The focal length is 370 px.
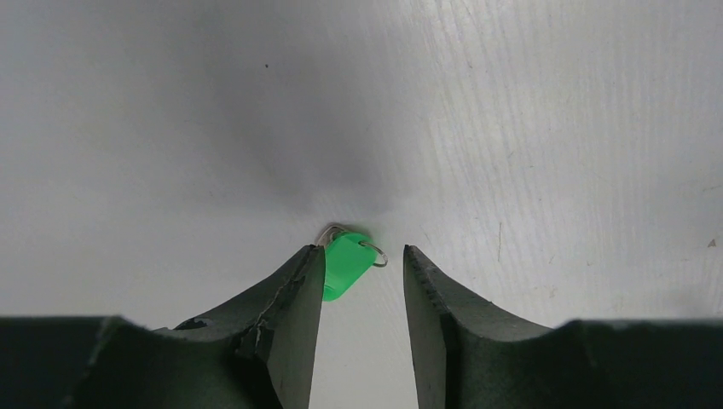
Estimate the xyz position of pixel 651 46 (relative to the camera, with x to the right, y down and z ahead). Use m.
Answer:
(0.102, -0.057, 0.130)

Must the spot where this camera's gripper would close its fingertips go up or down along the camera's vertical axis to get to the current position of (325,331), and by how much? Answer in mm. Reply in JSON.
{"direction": "down", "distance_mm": 54}

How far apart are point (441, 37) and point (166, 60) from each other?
0.325 ft

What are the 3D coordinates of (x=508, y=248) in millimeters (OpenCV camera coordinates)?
(70, 20, 182)

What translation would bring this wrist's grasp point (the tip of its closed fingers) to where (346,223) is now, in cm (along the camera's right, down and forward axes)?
(-0.8, -1.1, 2.5)

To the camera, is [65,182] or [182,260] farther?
[182,260]

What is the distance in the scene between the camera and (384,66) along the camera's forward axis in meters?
0.134

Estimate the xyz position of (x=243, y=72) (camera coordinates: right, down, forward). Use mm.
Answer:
(-45, -50, 136)

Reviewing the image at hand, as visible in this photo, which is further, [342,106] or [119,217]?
[119,217]

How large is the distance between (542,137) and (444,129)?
0.040m

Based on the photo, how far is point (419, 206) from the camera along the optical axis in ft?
0.552

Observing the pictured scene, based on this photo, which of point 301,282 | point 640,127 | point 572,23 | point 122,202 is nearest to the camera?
point 301,282

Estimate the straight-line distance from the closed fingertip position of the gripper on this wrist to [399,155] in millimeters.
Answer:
43

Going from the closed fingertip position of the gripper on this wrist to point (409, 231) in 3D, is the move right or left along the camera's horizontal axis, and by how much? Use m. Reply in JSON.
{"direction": "right", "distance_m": 0.022}

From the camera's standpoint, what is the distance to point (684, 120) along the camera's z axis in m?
0.145

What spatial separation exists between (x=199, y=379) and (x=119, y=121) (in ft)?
0.450

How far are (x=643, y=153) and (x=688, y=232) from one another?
0.057 meters

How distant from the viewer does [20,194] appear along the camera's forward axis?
0.541 ft

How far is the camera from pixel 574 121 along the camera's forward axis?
0.146 m

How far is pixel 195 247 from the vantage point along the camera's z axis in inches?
7.17

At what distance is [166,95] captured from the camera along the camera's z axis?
0.140 m

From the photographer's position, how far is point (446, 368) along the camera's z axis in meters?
0.068

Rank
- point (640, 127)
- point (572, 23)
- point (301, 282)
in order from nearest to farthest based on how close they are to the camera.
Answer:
1. point (301, 282)
2. point (572, 23)
3. point (640, 127)

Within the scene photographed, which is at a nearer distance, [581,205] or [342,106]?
[342,106]

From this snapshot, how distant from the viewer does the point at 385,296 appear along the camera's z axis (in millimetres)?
201

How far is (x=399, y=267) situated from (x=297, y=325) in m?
0.102

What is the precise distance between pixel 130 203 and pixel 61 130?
39 millimetres
